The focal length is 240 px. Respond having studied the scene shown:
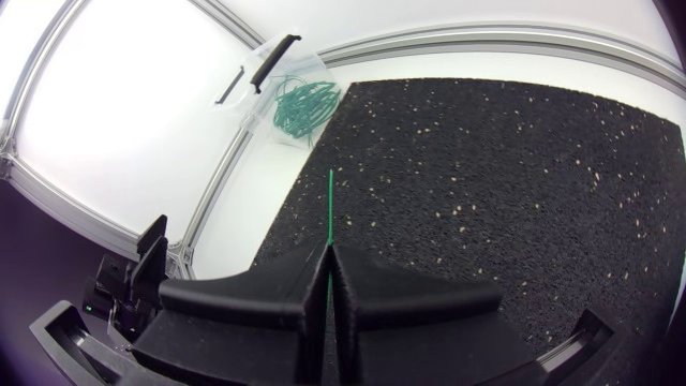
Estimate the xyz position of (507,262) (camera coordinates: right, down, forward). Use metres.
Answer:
(0.158, 0.074, 0.171)

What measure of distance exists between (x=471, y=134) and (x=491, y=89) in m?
0.077

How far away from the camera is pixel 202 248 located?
612mm

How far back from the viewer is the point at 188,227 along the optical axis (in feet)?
2.154

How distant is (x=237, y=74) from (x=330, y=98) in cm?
27.6

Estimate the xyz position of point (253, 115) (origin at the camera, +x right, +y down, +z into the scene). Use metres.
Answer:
(-0.124, -0.102, 0.357)

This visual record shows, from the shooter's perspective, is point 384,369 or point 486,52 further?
point 486,52

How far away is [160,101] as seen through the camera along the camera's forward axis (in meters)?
0.535

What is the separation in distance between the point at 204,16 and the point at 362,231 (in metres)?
0.739

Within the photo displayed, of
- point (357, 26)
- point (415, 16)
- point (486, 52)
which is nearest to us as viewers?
point (486, 52)

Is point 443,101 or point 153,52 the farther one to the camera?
point 153,52

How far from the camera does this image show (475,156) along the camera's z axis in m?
0.238

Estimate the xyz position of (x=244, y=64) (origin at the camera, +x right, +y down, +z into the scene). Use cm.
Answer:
(-22.4, -29.7, 54.4)

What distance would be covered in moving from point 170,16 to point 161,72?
17.7cm

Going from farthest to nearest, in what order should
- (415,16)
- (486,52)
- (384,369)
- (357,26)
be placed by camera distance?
(357,26) > (415,16) > (486,52) > (384,369)

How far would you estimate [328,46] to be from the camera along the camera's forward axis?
1.866ft

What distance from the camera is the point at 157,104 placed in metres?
0.531

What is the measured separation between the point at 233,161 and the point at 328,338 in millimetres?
583

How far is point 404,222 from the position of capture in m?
0.262

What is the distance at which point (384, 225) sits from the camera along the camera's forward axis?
27.7cm

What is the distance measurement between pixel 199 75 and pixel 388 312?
29.85 inches

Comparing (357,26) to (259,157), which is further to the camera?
(259,157)

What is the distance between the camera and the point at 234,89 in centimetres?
59.3
